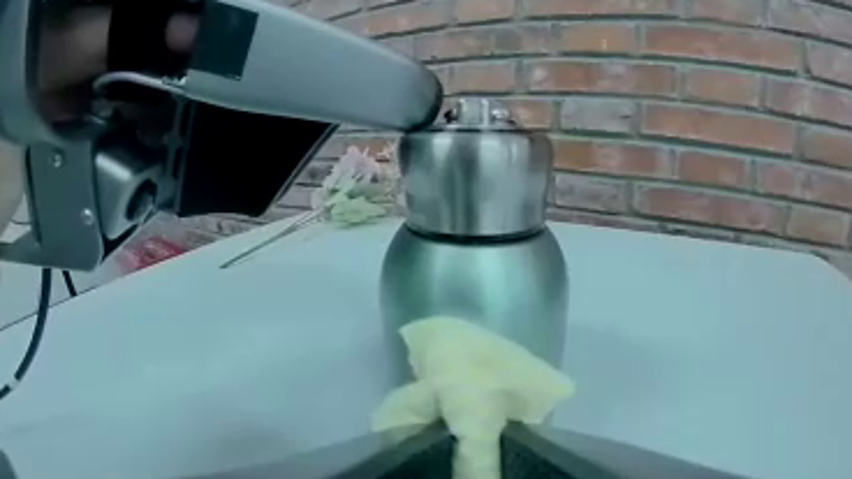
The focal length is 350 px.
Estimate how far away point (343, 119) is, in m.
0.10
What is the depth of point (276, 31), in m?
0.08
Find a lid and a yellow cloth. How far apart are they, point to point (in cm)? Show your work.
Lid: pixel (473, 174), depth ≈ 10.4 cm
Yellow cloth: pixel (485, 382), depth ≈ 10.7 cm
Offset in the image plane ≈ 6.5 cm
Depth offset = 10.7 - 10.4 = 0.3 cm
Total distance = sqrt(offset in the image plane^2 + depth offset^2) = sqrt(6.5^2 + 0.3^2) = 6.5 cm
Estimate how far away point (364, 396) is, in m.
0.19
